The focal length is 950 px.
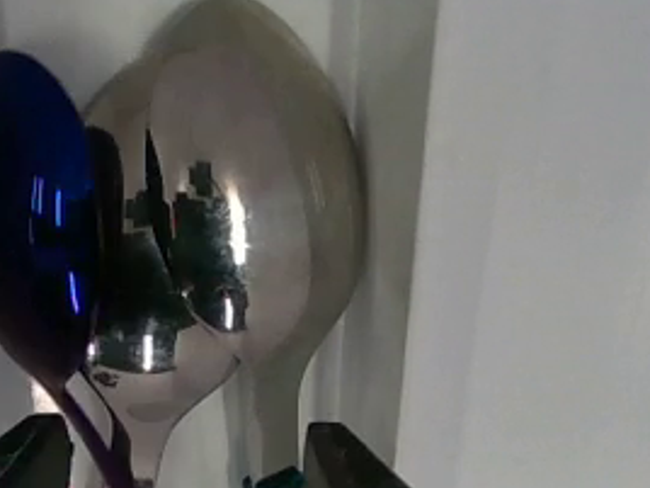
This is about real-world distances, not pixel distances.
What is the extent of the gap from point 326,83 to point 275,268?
0.035 metres

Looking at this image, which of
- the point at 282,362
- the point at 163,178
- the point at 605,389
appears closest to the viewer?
the point at 163,178

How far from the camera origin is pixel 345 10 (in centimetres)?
17.3

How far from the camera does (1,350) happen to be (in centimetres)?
17.5

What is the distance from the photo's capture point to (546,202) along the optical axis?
0.203m

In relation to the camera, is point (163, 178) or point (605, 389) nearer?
point (163, 178)

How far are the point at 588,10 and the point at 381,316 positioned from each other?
0.229 feet

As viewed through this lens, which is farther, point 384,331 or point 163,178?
point 384,331

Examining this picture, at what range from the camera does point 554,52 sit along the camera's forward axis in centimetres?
19.0

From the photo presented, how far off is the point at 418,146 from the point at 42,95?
0.227ft

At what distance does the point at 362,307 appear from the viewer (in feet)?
0.644

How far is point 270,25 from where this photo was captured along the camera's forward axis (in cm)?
16.7

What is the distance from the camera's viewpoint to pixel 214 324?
0.548 feet

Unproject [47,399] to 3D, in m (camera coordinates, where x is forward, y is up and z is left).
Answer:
(0.183, -0.031, 0.055)

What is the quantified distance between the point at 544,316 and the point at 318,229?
7.0cm

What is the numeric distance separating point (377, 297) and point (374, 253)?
1.0 centimetres

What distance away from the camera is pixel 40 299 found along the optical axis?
0.491 feet

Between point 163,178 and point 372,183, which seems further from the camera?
point 372,183

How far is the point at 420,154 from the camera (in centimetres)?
17.9

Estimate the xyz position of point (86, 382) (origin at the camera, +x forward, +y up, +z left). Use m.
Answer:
(0.175, -0.026, 0.045)

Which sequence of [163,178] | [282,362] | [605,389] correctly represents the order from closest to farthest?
[163,178]
[282,362]
[605,389]

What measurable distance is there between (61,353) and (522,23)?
0.341 feet

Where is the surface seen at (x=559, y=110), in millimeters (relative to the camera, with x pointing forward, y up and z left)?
(195, 26, -45)
